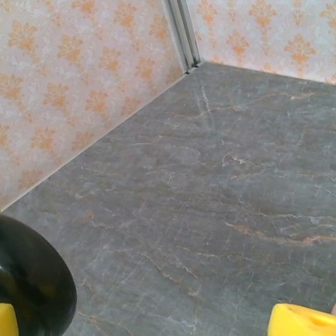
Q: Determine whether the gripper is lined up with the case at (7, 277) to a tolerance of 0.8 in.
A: Nope
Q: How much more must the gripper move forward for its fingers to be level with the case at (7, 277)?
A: 5 mm
